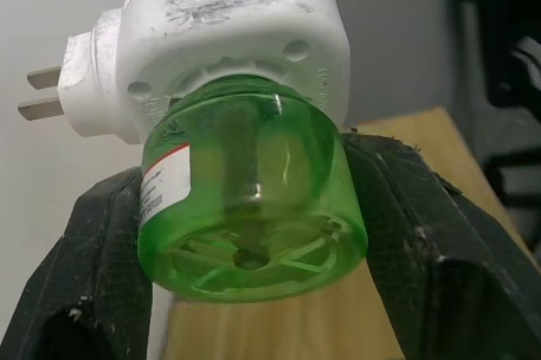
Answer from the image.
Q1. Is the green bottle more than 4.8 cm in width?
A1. No.

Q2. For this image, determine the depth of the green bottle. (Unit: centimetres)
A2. ~6.9 cm.

